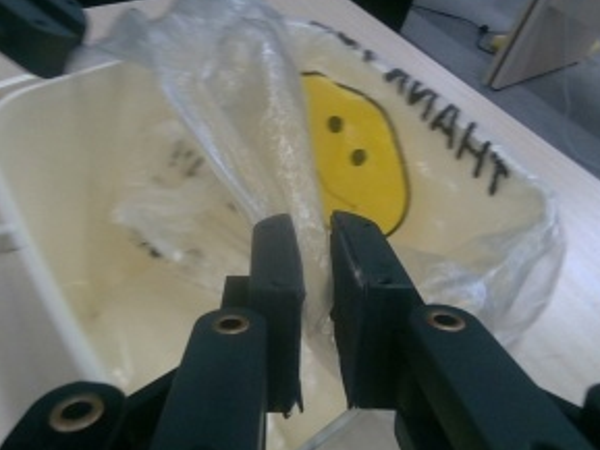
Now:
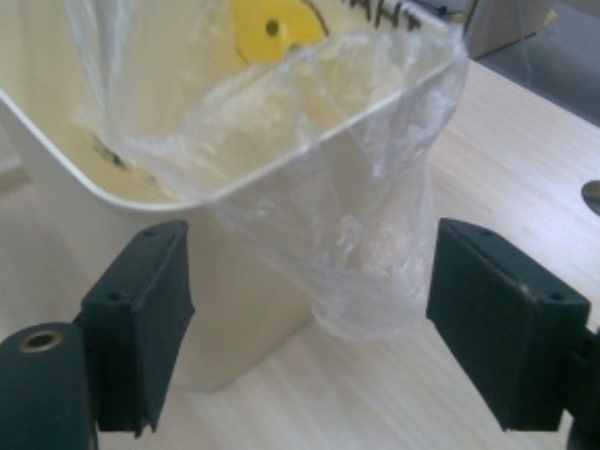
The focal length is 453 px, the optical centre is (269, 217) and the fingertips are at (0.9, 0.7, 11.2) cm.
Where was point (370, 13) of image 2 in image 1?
[452, 142]
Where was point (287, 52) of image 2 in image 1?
[350, 156]
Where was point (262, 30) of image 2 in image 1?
[324, 122]
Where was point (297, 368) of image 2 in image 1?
out of view
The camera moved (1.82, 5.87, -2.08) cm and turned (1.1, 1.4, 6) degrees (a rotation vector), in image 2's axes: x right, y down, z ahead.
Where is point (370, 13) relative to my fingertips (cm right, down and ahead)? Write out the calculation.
In image 1: (452, 142)
Lens distortion: small
Corrected for the turn = (452, 142) rotated by (-1.1, -1.4, -6) degrees = (430, 134)
Parallax in y = 134 - 13 = 121 px
Pixels from centre = 134 - 217 = -83 px
Depth = (focal length * move down - pixels from centre * move ahead) / parallax = (453 * 5.87 - (-83) * (-2.08)) / 121 = (2659.11 - 172.64) / 121 = 2486.47 / 121 = 20.5 cm
Right of the camera = (x - centre x) * depth / focal length = (370 - 269) * 20.5 / 453 = 4.6 cm
Down from the camera = (y - centre y) * depth / focal length = (13 - 217) * 20.5 / 453 = -9.2 cm
Offset = (right, down, depth) - fingertips = (4.6, -9.2, 20.5) - (0.9, 0.7, 11.2) = (3.7, -9.9, 9.3) cm
Would closing now pinch that exact spot? no
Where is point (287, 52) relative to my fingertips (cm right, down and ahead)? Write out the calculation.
In image 1: (350, 156)
Lens distortion: small
Corrected for the turn = (350, 156) rotated by (-1.1, -1.4, -6) degrees = (332, 158)
Parallax in y = 158 - 52 = 106 px
Pixels from centre = 158 - 217 = -59 px
Depth = (focal length * move down - pixels from centre * move ahead) / parallax = (453 * 5.87 - (-59) * (-2.08)) / 106 = (2659.11 - 122.72) / 106 = 2536.39 / 106 = 23.9 cm
Right of the camera = (x - centre x) * depth / focal length = (287 - 269) * 23.9 / 453 = 0.9 cm
Down from the camera = (y - centre y) * depth / focal length = (52 - 217) * 23.9 / 453 = -8.7 cm
Offset = (right, down, depth) - fingertips = (0.9, -8.7, 23.9) - (0.9, 0.7, 11.2) = (0.0, -9.4, 12.7) cm
Would closing now pinch that exact spot? no
